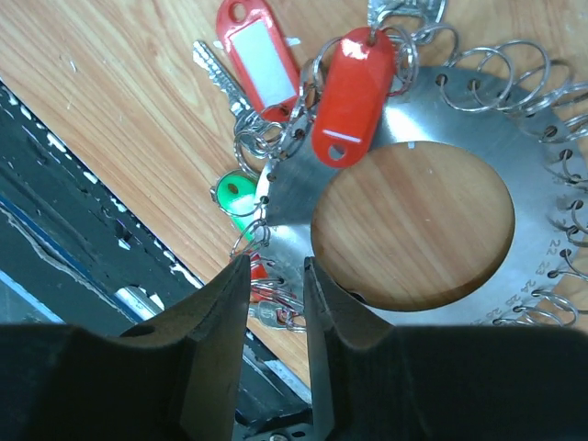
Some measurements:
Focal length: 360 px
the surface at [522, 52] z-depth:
0.12 m
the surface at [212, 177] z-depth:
0.17 m
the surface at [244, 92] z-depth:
0.15 m
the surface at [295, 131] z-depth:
0.14 m
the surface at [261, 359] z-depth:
0.23 m
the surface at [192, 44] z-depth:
0.14 m
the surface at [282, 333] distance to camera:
0.22 m
